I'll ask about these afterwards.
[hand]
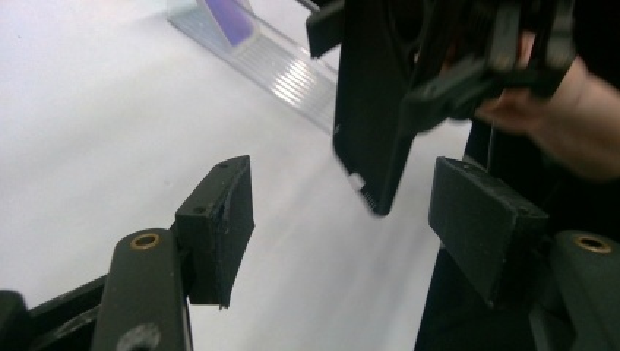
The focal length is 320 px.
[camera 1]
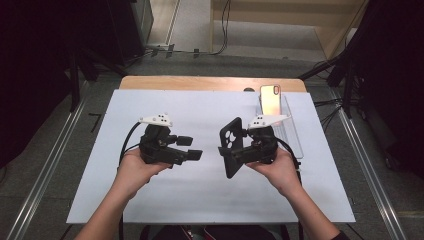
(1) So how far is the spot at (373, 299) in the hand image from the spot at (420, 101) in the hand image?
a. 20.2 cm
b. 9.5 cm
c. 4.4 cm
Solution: a.
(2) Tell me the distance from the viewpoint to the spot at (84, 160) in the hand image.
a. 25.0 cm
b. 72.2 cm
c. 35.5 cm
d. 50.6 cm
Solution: a.
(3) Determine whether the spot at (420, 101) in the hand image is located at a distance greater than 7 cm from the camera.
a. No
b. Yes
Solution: b.
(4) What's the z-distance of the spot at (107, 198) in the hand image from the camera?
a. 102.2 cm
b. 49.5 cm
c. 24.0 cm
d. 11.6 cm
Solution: c.
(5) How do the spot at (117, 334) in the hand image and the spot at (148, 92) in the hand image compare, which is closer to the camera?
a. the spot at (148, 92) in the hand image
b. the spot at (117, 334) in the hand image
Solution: b.
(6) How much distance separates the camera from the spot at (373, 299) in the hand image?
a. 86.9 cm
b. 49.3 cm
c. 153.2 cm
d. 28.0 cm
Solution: d.
